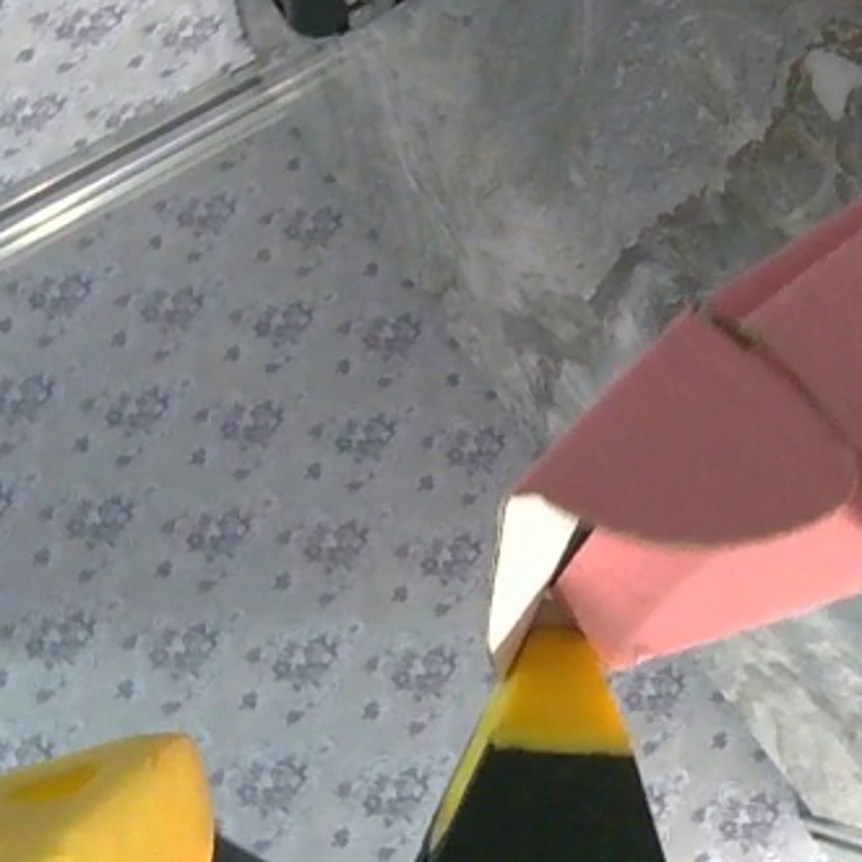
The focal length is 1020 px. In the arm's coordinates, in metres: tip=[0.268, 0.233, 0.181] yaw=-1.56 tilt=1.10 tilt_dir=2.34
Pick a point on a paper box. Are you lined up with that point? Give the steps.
Paper box: pixel (819, 423)
Spot straight below the gripper: (835, 590)
Error right in the picture ≈ -0.012 m
Error up in the picture ≈ 0.013 m
Picture right, in the arm's axes = (cos(yaw), sin(yaw)) = (cos(-1.56), sin(-1.56)) = (0.011, -1.000)
Picture up, in the arm's axes = (-sin(yaw), cos(yaw)) = (1.000, 0.011)
Move = error right · picture right + error up · picture up = -0.012 · (0.011, -1.000) + 0.013 · (1.000, 0.011) = (0.013, 0.012) m
New position = tip + move = (0.268, 0.233) + (0.013, 0.012) = (0.281, 0.245) m
Length of the move = √(0.013² + 0.012²) = 0.018 m
Lined up (within 0.02 m)? 0.018 < 0.02, so yes
